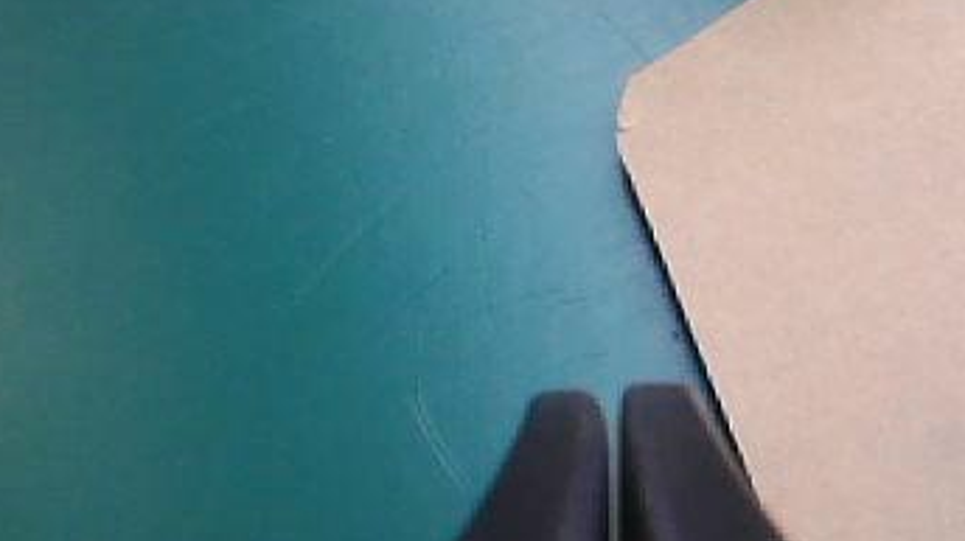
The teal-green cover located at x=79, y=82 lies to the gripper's left.
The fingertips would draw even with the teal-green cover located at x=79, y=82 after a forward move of 16.6 centimetres.
